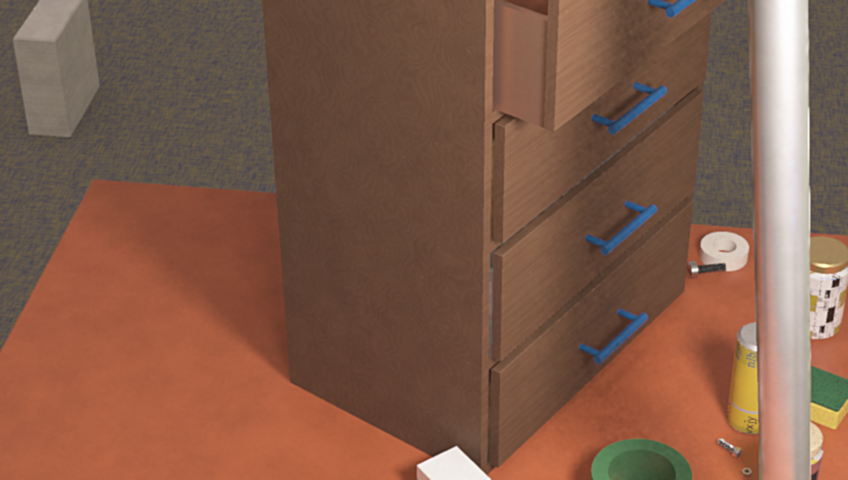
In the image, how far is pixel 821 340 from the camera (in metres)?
2.185

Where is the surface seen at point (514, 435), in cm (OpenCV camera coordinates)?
(10.4, 22.5, 198.5)

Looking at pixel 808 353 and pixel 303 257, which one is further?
pixel 303 257

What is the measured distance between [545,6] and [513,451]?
0.516 meters

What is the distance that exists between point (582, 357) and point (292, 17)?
1.838 ft

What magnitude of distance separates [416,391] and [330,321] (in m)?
0.134

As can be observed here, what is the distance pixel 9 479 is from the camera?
78.57 inches

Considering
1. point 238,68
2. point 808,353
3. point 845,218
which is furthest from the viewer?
point 238,68

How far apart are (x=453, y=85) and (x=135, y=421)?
64.8cm

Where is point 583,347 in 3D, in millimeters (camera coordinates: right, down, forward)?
(189, 127, 2039)

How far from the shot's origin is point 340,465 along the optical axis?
6.590 feet

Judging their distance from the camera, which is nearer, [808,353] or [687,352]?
[808,353]

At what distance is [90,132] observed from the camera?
416.7 centimetres

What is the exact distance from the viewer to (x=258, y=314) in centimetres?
224.0

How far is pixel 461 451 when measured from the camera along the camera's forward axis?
77.39 inches

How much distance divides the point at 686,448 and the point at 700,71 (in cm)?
44.5

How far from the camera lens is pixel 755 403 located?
6.596ft

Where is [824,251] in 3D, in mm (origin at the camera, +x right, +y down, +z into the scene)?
(497, 14, 2138)

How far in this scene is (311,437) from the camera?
6.720 feet

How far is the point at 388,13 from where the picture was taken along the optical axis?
170.9cm

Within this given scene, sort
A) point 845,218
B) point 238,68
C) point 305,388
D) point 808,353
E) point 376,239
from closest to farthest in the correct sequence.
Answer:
point 808,353, point 376,239, point 305,388, point 845,218, point 238,68

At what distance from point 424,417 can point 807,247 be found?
0.597 metres

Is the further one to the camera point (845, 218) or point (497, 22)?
point (845, 218)
